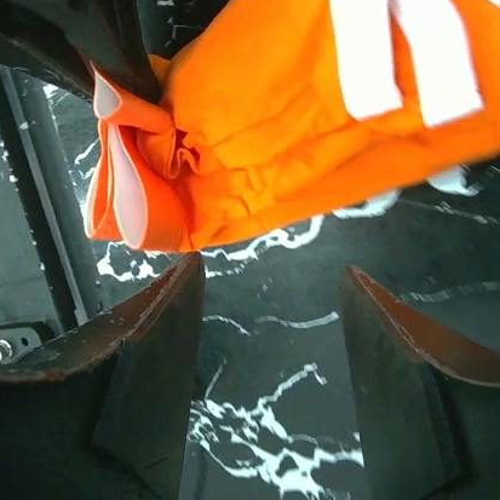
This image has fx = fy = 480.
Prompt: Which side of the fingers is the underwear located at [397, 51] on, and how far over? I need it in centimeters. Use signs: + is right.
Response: 4.3

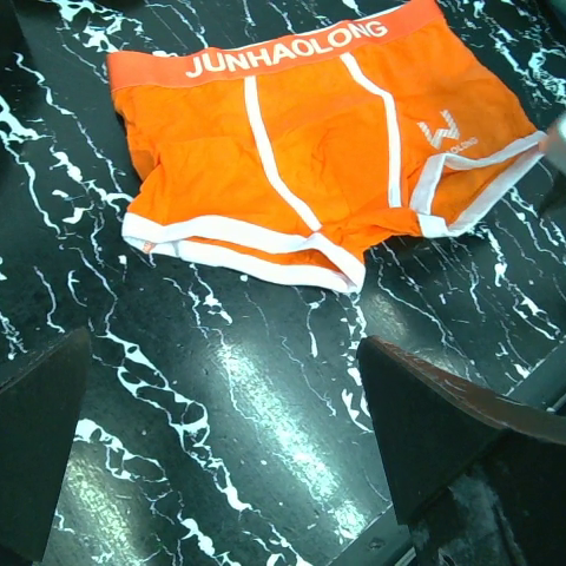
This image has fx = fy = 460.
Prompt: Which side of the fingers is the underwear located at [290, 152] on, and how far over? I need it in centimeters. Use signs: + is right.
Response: 4.6

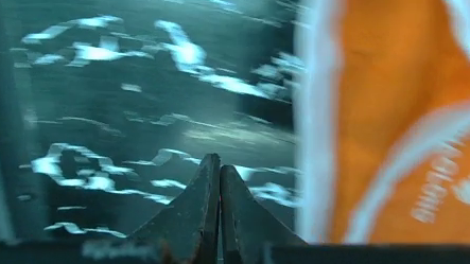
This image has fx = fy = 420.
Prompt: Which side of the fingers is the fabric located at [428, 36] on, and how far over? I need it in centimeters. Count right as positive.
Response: 7.2

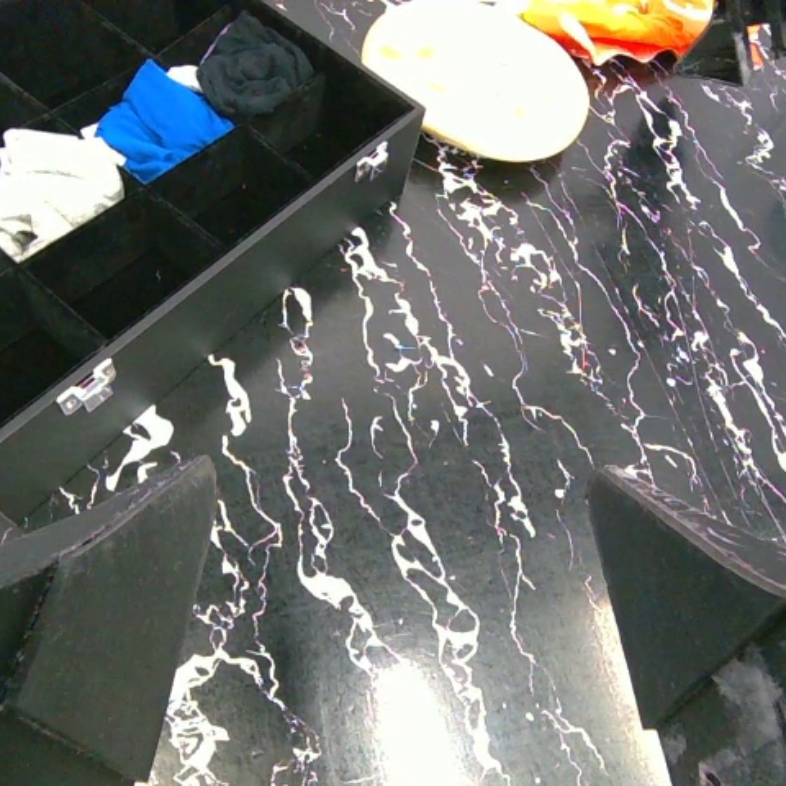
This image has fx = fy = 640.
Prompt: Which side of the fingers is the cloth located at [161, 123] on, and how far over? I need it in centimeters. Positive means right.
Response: -15.8

